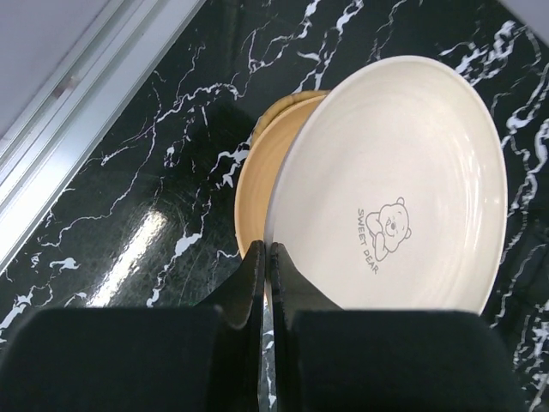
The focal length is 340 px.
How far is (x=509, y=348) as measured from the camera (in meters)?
0.364

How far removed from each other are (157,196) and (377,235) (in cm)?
19.5

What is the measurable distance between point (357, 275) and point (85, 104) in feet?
0.886

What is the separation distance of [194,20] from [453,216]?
27.9 centimetres

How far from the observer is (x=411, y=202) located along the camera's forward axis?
212 millimetres

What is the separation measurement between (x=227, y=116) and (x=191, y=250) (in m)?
0.128

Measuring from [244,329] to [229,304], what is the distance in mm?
40

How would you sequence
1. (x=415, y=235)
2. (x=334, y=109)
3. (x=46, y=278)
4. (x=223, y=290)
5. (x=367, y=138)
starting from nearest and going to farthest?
(x=223, y=290), (x=334, y=109), (x=367, y=138), (x=415, y=235), (x=46, y=278)

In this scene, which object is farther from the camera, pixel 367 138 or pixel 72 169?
pixel 72 169

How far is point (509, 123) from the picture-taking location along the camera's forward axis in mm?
366

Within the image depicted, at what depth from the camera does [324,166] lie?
7.13 inches

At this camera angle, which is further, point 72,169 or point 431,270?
point 72,169

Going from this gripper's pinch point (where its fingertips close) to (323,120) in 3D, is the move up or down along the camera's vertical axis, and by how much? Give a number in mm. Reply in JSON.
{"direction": "up", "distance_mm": 64}

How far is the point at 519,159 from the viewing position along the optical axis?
0.368 metres

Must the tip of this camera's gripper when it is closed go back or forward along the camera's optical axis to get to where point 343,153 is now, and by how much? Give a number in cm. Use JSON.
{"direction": "forward", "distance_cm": 3.7}

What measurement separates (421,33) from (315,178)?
0.273 m

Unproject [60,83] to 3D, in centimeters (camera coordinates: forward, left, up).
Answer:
(29.4, 19.2, 11.2)

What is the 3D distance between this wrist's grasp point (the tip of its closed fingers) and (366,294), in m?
0.089

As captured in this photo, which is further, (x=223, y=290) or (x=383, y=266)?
(x=383, y=266)

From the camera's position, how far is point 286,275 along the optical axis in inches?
4.06

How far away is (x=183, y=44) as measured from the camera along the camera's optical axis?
0.305 metres

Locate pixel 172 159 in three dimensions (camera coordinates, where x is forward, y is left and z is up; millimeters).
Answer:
(303, 93, 45)

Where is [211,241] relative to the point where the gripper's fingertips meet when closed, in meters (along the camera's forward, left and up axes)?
(0.159, 0.057, -0.011)

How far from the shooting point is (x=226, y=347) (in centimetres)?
3.9

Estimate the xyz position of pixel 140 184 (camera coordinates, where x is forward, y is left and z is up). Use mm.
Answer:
(298, 121, 22)

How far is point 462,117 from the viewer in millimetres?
205

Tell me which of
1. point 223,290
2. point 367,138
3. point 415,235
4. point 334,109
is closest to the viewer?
point 223,290
